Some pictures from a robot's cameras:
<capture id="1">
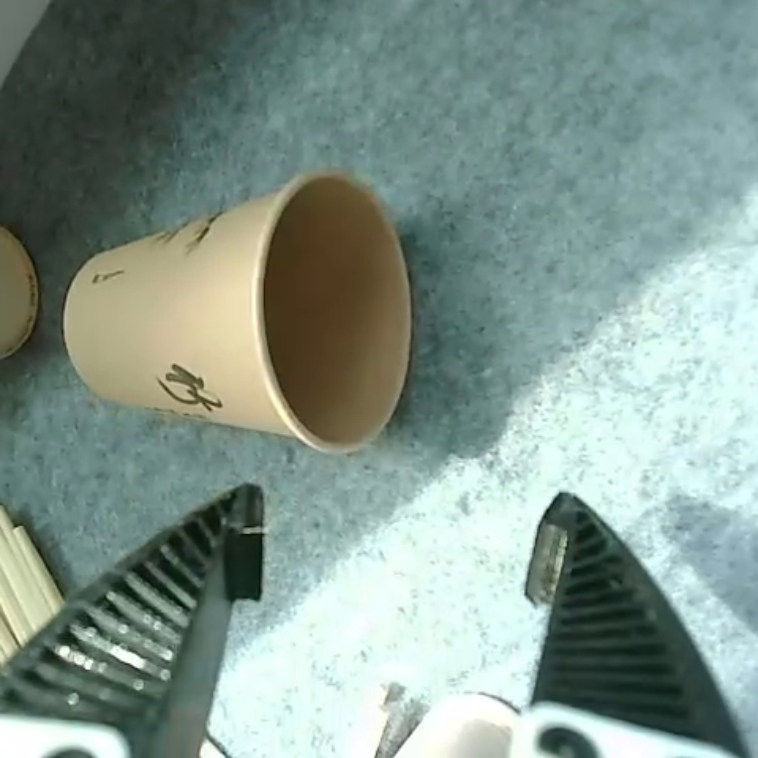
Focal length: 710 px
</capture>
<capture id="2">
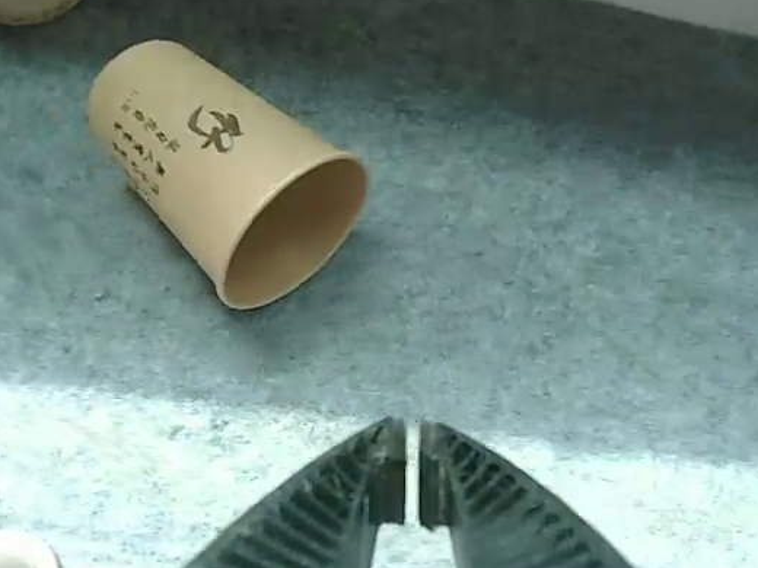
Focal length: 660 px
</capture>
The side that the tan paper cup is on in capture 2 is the left.
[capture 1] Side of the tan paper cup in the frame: left.
